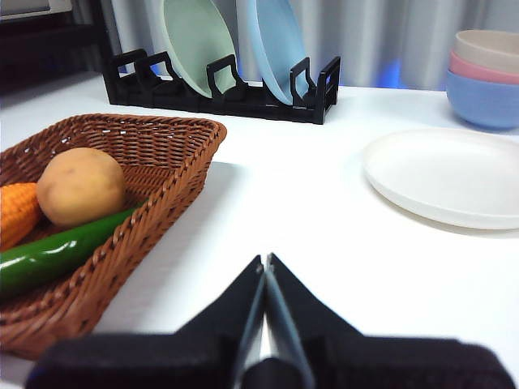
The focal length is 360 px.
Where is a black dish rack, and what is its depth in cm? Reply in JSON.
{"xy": [141, 88], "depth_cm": 65.6}
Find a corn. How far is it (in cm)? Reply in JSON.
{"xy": [20, 215], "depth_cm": 29.0}
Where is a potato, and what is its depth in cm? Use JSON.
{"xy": [79, 188], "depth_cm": 28.2}
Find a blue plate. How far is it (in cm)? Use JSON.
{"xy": [276, 38], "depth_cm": 61.0}
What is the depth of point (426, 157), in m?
0.438
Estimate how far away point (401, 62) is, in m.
0.717
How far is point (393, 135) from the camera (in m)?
0.449
